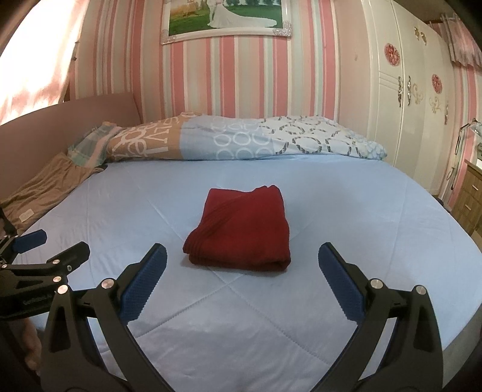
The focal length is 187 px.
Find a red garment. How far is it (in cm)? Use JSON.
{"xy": [241, 229], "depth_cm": 38.5}
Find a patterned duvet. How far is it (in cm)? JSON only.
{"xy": [241, 138], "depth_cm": 94.1}
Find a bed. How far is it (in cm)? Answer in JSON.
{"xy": [376, 211], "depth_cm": 50.8}
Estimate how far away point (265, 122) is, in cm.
114.3
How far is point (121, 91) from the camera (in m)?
1.523
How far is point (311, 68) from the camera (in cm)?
147.6
